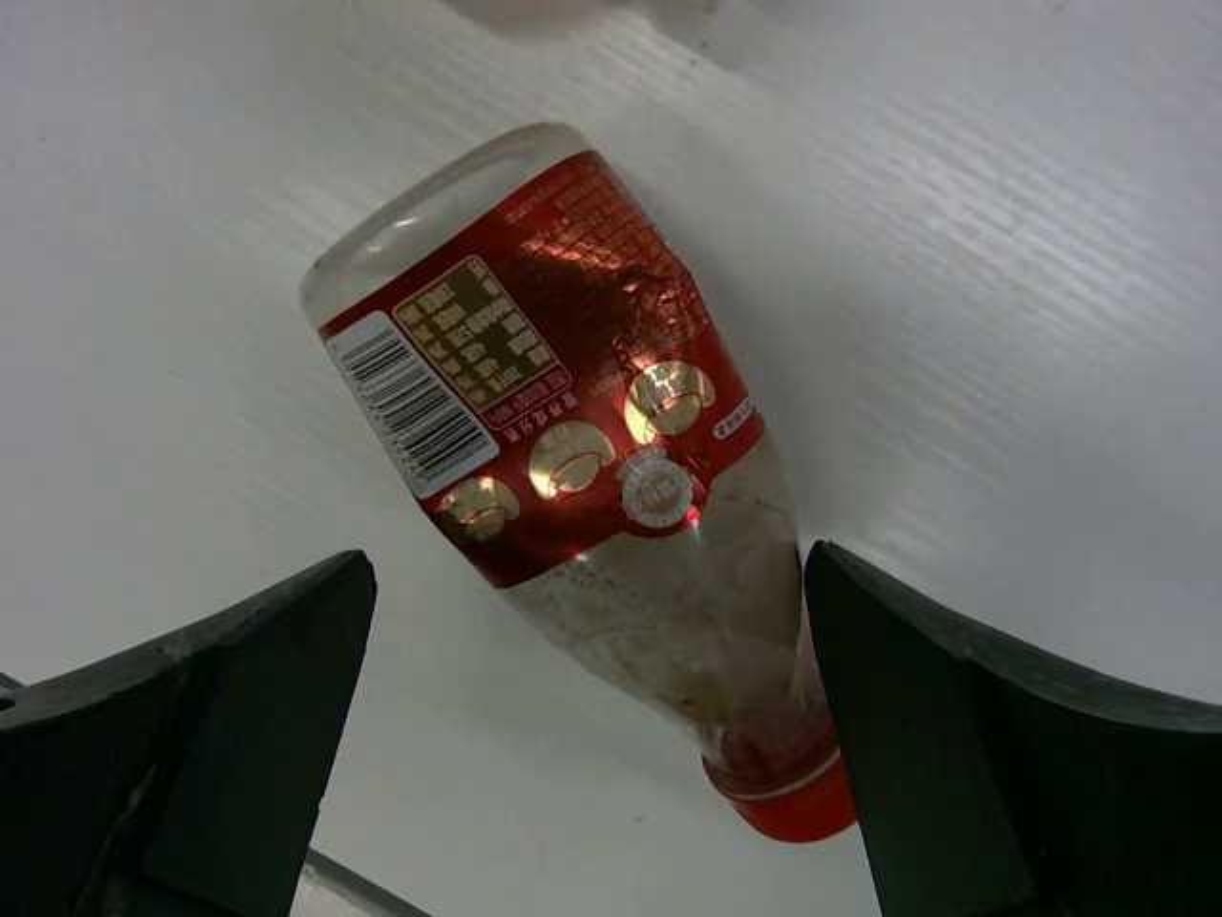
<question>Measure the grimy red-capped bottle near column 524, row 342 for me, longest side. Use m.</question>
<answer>0.138</answer>
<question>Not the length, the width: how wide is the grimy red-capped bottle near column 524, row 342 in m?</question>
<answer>0.051</answer>
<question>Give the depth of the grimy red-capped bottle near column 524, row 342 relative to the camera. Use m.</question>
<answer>0.113</answer>
